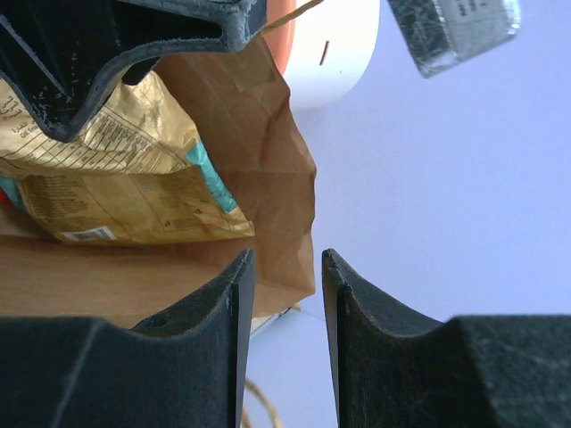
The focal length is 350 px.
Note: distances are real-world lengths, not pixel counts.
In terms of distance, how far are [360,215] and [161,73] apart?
421mm

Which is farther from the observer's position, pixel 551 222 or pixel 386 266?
pixel 386 266

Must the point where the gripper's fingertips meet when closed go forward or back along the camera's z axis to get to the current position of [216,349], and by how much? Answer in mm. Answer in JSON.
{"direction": "back", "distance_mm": 80}

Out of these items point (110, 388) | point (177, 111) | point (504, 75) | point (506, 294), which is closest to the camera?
point (110, 388)

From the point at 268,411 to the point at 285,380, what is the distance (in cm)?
8.3

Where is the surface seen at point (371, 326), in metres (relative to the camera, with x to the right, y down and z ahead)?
(0.016, 0.022, 0.070)

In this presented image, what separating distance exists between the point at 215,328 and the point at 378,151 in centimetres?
53.2

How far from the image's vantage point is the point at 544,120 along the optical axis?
0.422m

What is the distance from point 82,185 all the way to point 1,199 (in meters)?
0.100

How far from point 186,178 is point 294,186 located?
0.095 metres

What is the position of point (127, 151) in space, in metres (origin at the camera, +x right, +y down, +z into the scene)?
(-0.095, -0.039, 0.201)

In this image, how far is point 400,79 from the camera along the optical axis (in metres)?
0.504

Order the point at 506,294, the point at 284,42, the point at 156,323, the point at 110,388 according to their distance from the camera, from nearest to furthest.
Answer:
1. the point at 110,388
2. the point at 156,323
3. the point at 284,42
4. the point at 506,294

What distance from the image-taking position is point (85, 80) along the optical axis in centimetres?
11.2

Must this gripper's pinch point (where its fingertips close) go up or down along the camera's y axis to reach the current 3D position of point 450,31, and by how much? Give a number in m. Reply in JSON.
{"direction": "up", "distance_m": 0.062}

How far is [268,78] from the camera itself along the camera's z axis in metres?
0.259

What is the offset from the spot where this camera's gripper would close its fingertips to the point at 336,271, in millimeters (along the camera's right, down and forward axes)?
(16, 1, -36)

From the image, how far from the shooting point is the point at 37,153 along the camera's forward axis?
0.177 meters

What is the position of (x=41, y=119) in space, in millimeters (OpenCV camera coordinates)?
(-99, -39, 137)

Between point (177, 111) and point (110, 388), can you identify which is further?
point (177, 111)

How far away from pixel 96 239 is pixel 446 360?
36.9 centimetres

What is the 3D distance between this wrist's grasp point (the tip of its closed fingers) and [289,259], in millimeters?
177

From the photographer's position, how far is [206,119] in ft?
1.092

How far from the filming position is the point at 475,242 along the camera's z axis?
522mm

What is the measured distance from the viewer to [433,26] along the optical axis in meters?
0.086

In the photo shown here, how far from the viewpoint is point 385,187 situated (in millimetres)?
577

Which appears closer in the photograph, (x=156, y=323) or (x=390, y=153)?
(x=156, y=323)
